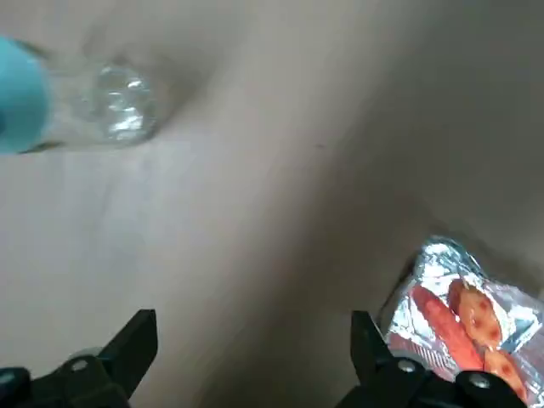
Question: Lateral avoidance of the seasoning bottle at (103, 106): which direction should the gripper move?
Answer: right

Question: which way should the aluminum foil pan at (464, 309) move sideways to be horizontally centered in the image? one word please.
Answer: left

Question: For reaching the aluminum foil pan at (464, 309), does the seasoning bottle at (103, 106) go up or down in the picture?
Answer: down

